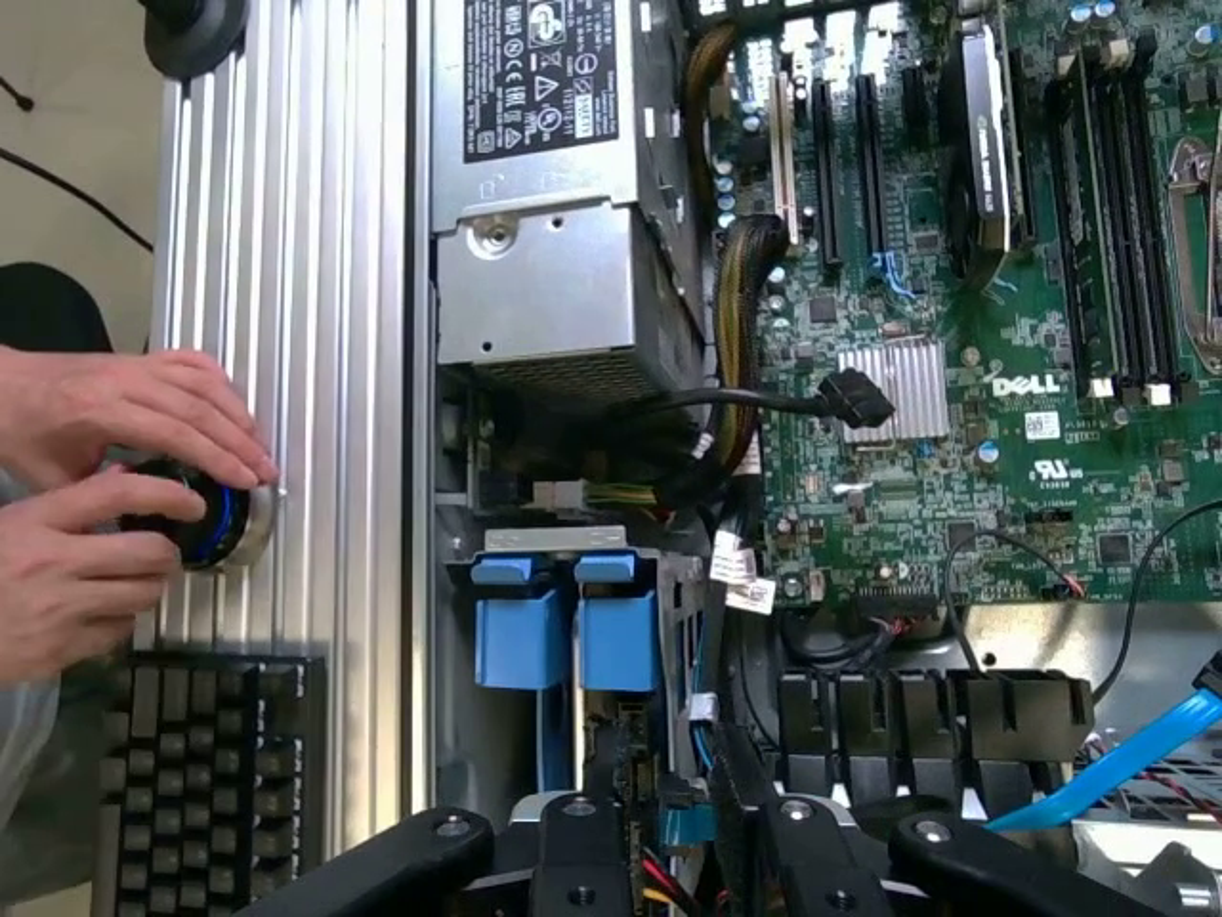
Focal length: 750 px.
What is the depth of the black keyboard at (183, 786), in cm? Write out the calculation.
Actual size ≈ 12.3 cm
Edges: (101, 783), (323, 792)
Size in the image = √((323 - 101)² + (792 - 783)²) = 222 px
Distance = focal length × actual size / size in the image = 750 × 12.3 / 222 = 41.6 cm
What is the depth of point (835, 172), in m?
0.350
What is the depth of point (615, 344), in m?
0.219
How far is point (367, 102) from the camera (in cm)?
45.7
